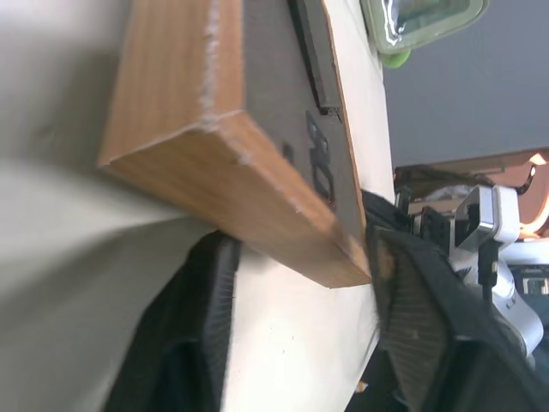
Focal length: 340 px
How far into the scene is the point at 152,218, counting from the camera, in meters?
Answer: Roughly 0.086 m from the viewpoint.
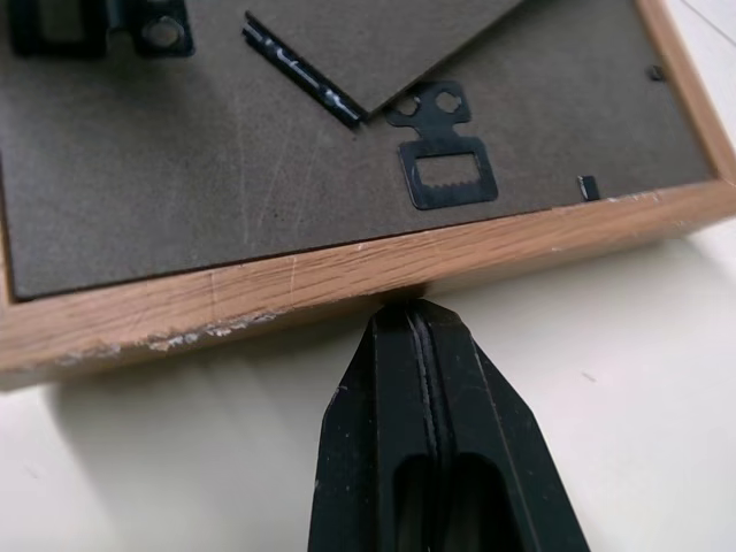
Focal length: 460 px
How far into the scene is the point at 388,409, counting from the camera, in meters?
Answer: Roughly 0.063 m from the viewpoint.
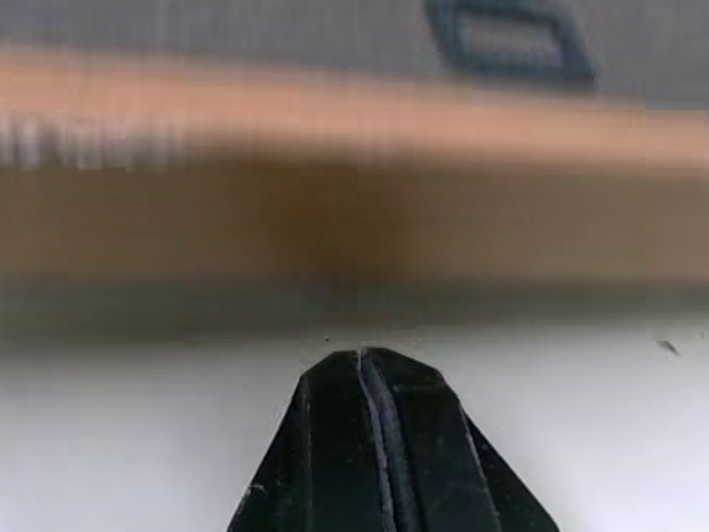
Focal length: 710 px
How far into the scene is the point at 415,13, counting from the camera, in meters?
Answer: Roughly 0.107 m from the viewpoint.
